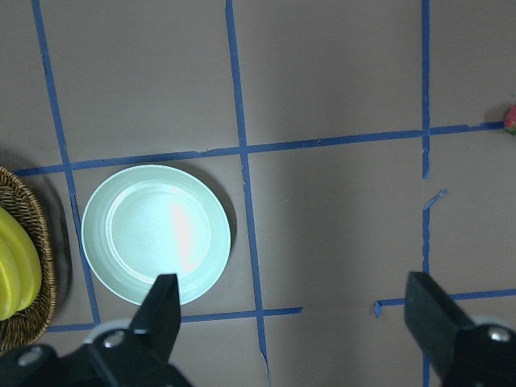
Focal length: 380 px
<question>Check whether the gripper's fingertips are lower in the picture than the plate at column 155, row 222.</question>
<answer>yes</answer>
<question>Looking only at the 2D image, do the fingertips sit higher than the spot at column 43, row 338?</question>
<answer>yes</answer>
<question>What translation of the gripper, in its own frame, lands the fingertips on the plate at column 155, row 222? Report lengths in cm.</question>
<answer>left by 16.7 centimetres, down by 7.4 centimetres, forward by 34.1 centimetres</answer>
